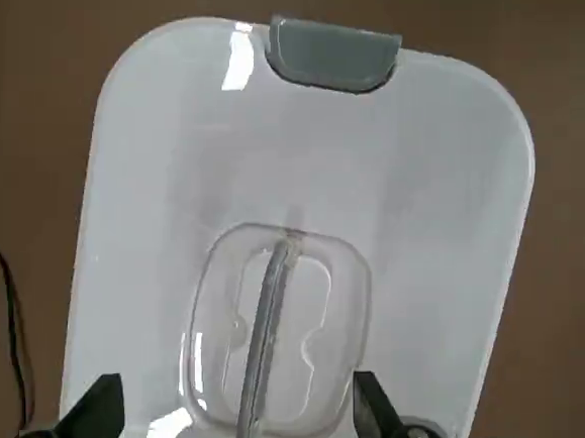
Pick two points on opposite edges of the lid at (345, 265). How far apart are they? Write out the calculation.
True size ~ 23.6 cm
Edges: (79, 235), (507, 284)
Apparent size = sqrt((507 - 79)**2 + (284 - 235)**2) = 431 px
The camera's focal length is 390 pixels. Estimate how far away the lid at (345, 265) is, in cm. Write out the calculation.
Depth = focal length * true size / apparent size = 390 * 23.6 / 431 = 21.4 cm
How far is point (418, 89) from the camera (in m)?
0.197
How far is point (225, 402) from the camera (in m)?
0.226
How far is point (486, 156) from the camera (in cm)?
20.0
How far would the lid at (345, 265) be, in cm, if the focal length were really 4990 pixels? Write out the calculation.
Depth = focal length * true size / apparent size = 4990 * 23.6 / 431 = 273.2 cm
